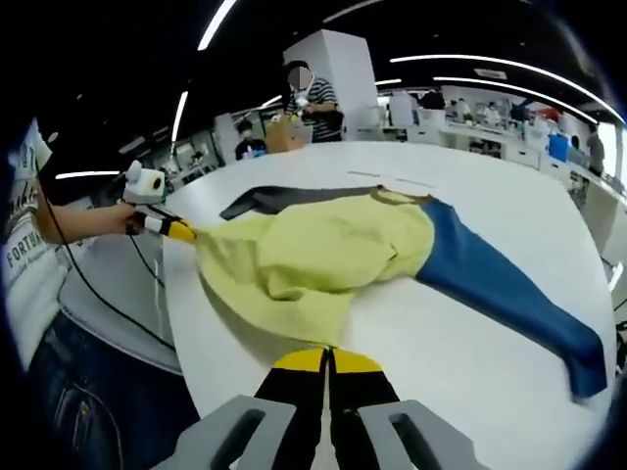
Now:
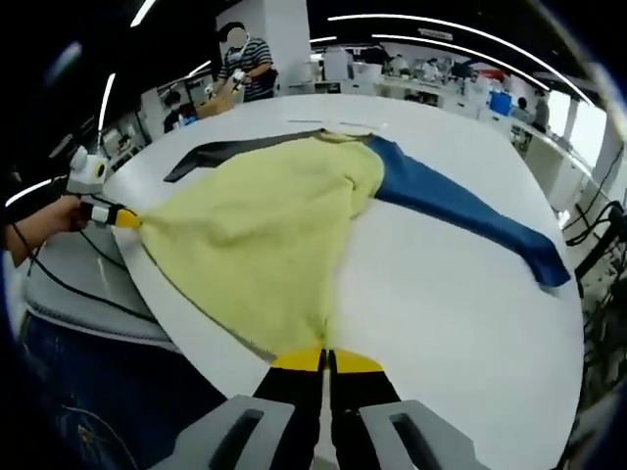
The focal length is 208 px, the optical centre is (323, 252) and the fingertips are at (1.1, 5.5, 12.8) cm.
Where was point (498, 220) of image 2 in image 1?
[544, 314]
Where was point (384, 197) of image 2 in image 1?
[425, 278]
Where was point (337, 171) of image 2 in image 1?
[385, 237]
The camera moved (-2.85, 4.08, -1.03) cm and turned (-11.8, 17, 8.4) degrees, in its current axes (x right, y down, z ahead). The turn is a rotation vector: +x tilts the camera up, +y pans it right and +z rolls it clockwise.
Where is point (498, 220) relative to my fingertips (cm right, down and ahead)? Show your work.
Match in image 1: (544, 314)
Lens distortion: too large to triangulate
Estimated depth ≈ 19.1 cm
Right of the camera ≈ 21.8 cm
Down from the camera ≈ -3.9 cm
Offset = (right, down, depth) − fingertips = (21.8, -3.9, 19.1) − (1.1, 5.5, 12.8) = (20.7, -9.4, 6.3) cm
Between the fingers? no
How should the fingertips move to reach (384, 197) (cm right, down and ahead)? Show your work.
Match in image 1: (425, 278)
Lens distortion: too large to triangulate
Estimated depth ≈ 24.8 cm
Right of the camera ≈ 7.6 cm
Down from the camera ≈ -6.9 cm
Offset = (right, down, depth) − fingertips = (7.6, -6.9, 24.8) − (1.1, 5.5, 12.8) = (6.5, -12.4, 12.0) cm
Between the fingers? no
